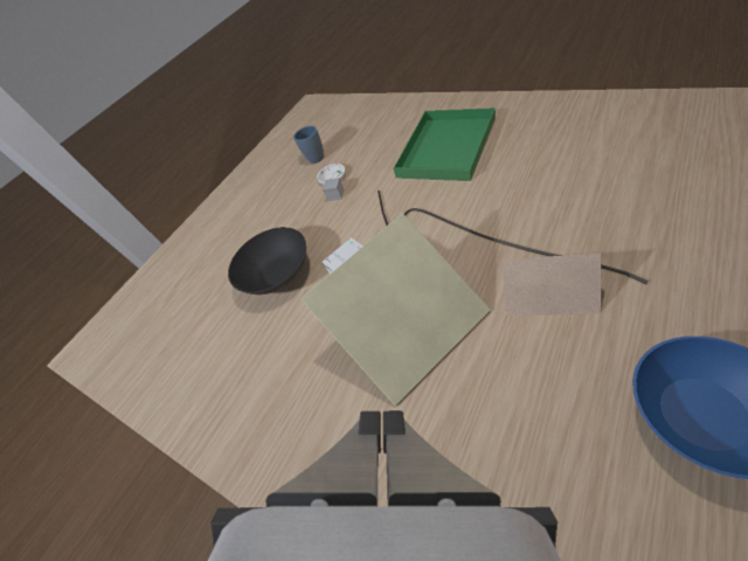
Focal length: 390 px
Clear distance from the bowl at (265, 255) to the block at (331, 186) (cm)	11.1
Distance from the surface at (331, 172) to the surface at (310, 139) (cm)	7.7
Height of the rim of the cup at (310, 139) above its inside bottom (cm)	5.6
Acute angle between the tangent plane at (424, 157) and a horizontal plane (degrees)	0
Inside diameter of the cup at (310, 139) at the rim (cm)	4.5
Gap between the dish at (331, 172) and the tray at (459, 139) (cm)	10.9
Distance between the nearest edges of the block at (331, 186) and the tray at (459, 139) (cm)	10.2
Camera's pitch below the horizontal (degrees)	49
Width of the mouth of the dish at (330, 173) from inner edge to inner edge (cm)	5.4
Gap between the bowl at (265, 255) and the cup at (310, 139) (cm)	22.3
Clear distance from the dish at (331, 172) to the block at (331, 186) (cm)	1.3
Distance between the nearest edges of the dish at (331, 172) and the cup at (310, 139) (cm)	4.2
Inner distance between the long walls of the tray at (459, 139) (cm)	13.9
